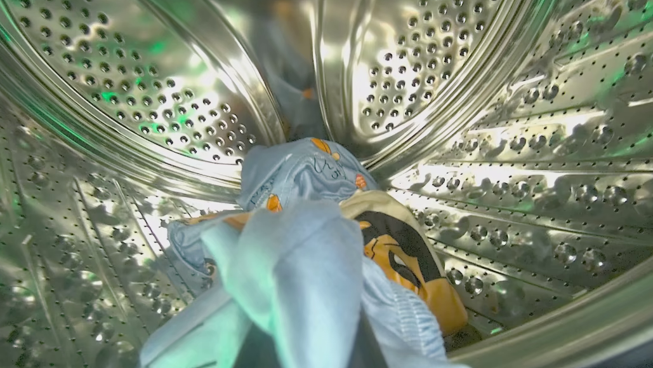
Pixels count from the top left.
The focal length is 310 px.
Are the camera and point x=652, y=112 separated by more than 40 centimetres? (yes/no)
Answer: no
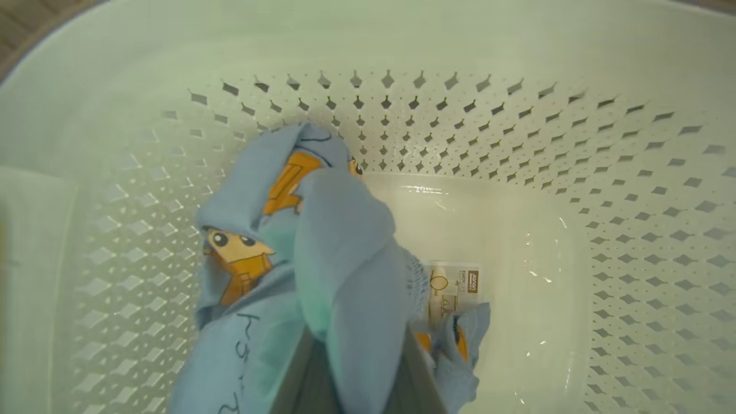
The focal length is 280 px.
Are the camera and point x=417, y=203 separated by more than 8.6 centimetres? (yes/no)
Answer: yes
